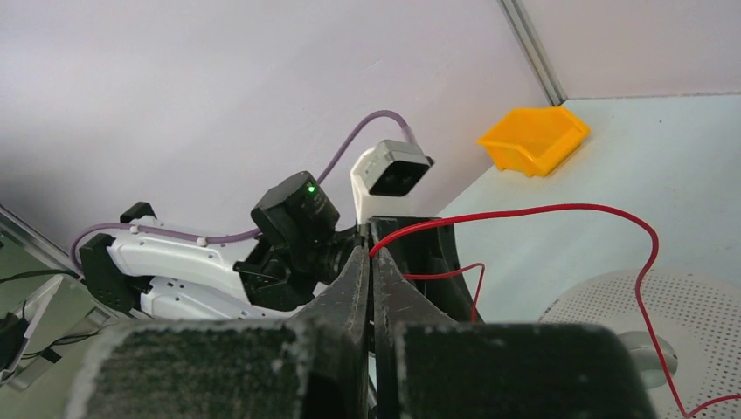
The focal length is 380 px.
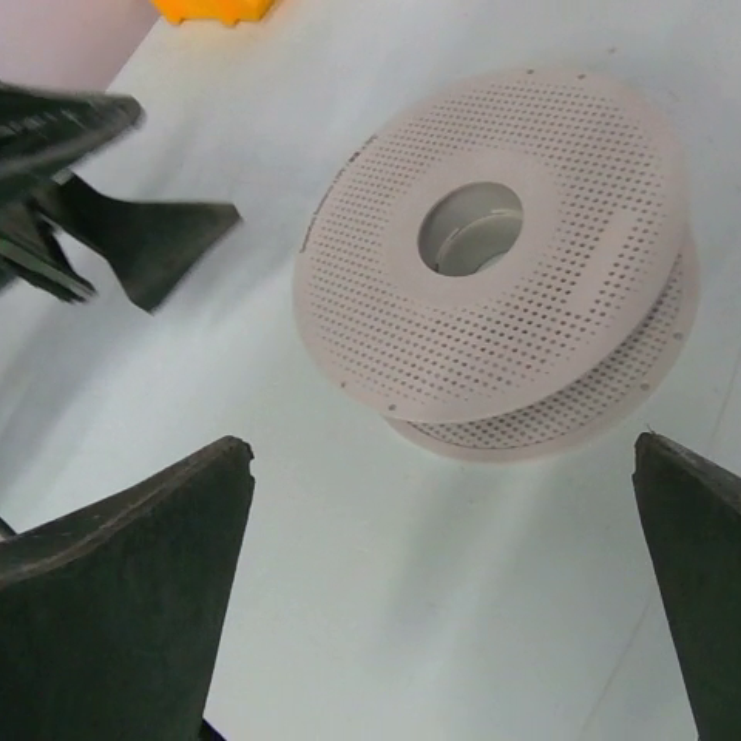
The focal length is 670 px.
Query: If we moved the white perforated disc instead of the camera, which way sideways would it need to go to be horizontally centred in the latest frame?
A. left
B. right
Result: A
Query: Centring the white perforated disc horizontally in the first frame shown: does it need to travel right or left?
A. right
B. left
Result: B
